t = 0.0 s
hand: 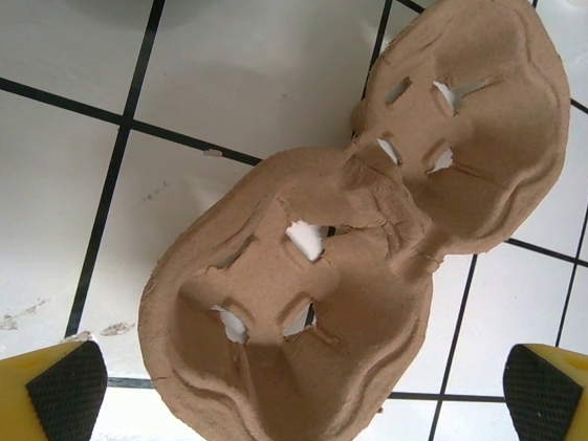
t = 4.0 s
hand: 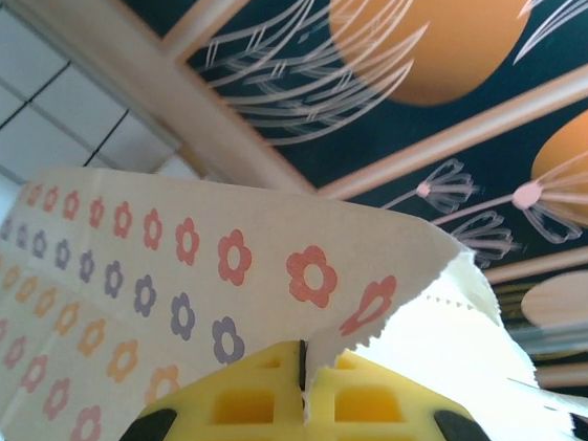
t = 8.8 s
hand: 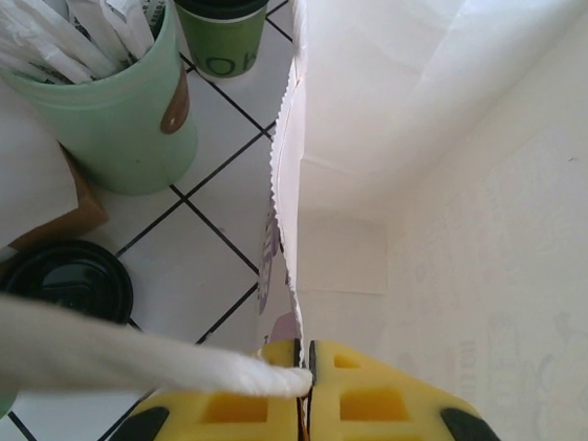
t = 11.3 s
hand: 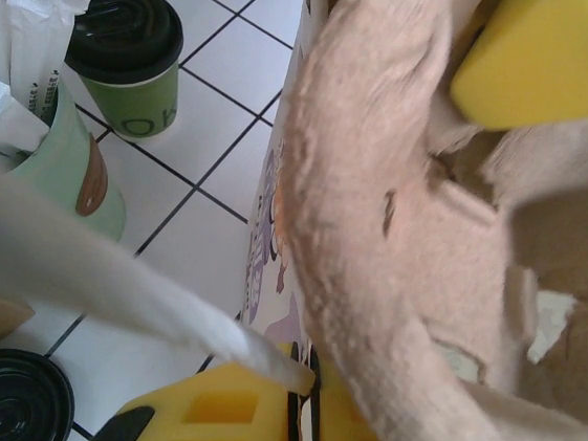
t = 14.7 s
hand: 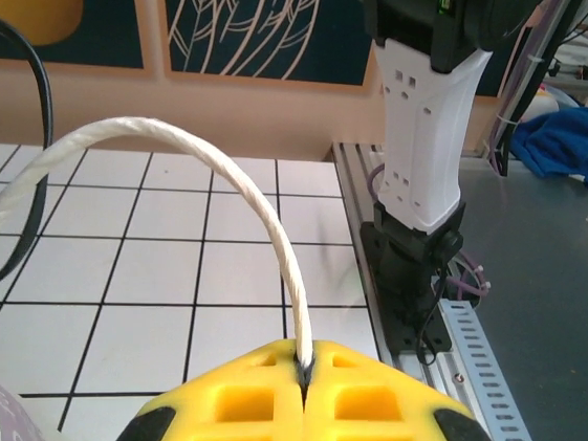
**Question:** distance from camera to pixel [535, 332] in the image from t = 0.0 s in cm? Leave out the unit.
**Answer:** 27.4

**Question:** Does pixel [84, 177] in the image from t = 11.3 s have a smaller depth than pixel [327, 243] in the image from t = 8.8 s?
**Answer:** Yes.

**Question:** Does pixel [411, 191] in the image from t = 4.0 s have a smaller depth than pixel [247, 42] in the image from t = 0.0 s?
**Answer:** No.

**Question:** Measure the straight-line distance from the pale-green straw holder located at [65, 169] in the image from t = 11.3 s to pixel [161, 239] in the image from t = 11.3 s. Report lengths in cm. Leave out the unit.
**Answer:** 13.2

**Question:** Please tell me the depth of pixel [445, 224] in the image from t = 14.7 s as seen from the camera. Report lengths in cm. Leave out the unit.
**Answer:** 39.4

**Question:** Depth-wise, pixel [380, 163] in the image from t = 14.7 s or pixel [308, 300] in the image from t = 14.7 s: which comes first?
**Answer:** pixel [308, 300] in the image from t = 14.7 s

